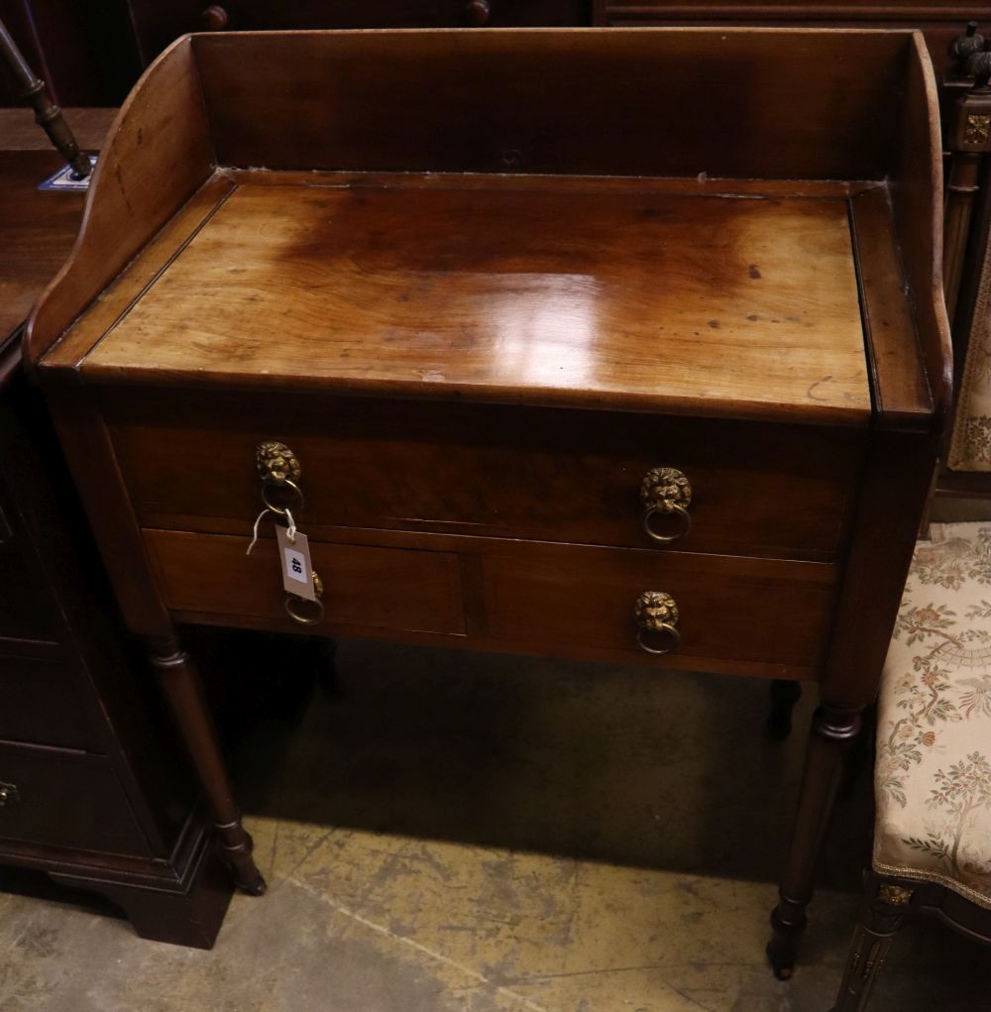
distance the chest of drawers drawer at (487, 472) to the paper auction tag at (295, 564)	0.7 ft
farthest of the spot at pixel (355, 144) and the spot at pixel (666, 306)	the spot at pixel (355, 144)
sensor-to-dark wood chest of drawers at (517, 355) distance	4.6 ft
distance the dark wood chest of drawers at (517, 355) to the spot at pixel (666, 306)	0.5 ft
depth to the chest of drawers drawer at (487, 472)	4.7 ft
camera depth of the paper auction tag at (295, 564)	5.0 ft
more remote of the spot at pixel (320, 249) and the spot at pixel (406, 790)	the spot at pixel (406, 790)
